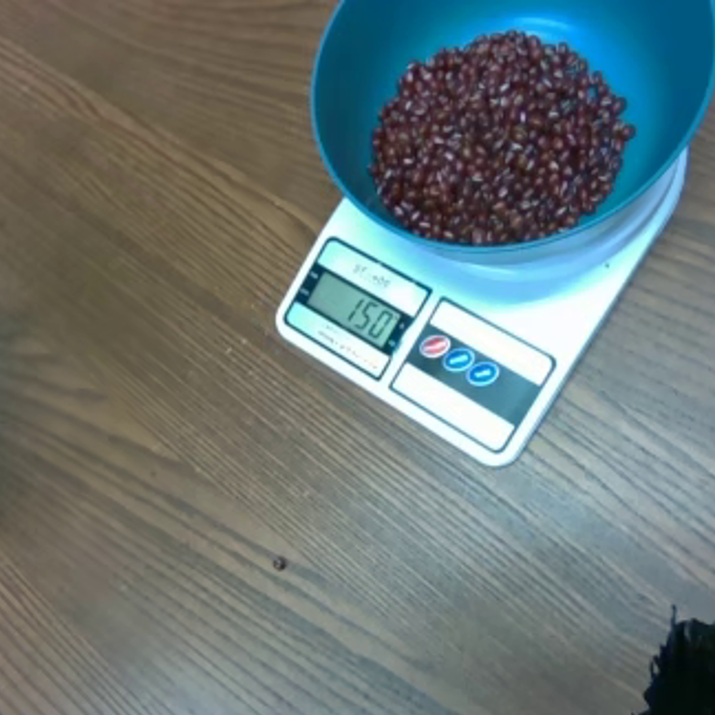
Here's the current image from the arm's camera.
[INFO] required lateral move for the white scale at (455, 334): right
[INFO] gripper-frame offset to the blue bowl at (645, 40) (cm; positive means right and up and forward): [+14.9, +8.3, +28.9]
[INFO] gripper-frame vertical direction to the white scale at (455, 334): down
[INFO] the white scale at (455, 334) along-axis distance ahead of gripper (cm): 27.7
